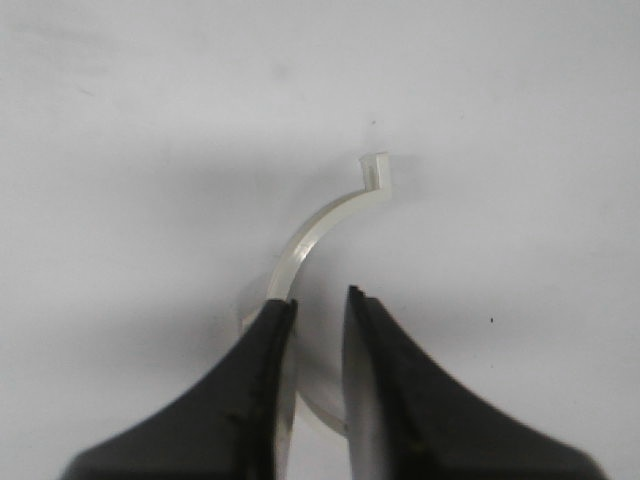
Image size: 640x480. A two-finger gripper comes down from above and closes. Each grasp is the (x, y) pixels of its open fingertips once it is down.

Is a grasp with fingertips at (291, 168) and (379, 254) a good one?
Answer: Yes

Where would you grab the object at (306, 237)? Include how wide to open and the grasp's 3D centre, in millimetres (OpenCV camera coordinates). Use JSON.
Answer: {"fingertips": [[294, 197], [346, 245]], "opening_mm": 32, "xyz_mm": [0, 2, 217]}

